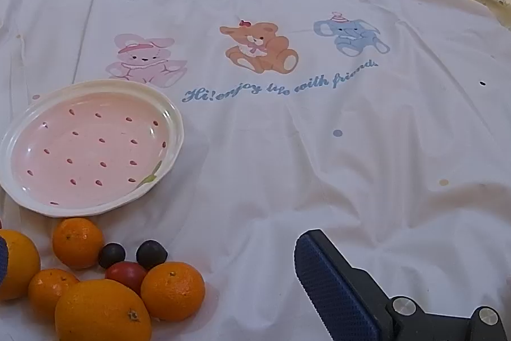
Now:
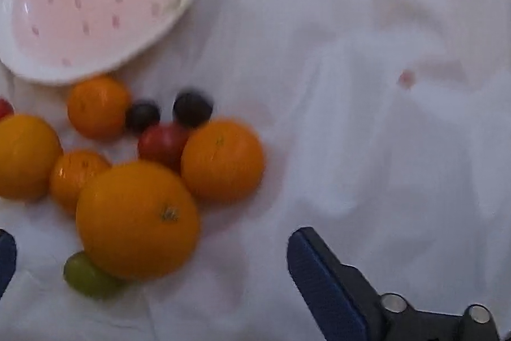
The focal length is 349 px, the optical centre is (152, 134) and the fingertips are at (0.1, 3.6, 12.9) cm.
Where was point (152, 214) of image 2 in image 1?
[121, 312]
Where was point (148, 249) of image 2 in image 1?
[115, 337]
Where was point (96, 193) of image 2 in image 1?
[75, 294]
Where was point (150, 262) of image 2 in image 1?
out of view
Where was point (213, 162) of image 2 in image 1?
[167, 286]
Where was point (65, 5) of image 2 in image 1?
[58, 158]
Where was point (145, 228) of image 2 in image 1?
[115, 320]
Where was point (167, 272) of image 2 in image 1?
out of view
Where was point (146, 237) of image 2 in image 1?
[115, 327]
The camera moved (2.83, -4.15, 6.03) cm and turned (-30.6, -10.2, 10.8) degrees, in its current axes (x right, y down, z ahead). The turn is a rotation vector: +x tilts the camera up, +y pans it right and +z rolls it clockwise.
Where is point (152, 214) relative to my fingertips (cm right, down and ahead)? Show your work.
Same point in image 1: (121, 312)
Lens distortion: too large to triangulate
Estimated depth ≈ 15.4 cm
Right of the camera = (x − centre x) × depth ÷ focal length = (152 − 152) × 15.4 ÷ 349 = 0.0 cm
Down from the camera = (y − centre y) × depth ÷ focal length = (214 − 134) × 15.4 ÷ 349 = 3.5 cm
Offset = (right, down, depth) − fingertips = (0.0, 3.5, 15.4) − (0.1, 3.6, 12.9) = (-0.1, -0.1, 2.5) cm
Is that point where the fingertips would close? no
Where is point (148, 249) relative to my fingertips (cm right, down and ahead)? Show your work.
Same point in image 1: (115, 337)
Lens distortion: too large to triangulate
Estimated depth ≈ 15.2 cm
Right of the camera ≈ -0.2 cm
Down from the camera ≈ 5.2 cm
Offset = (right, down, depth) − fingertips = (-0.2, 5.2, 15.2) − (0.1, 3.6, 12.9) = (-0.3, 1.6, 2.3) cm
Is that point where the fingertips would close? no
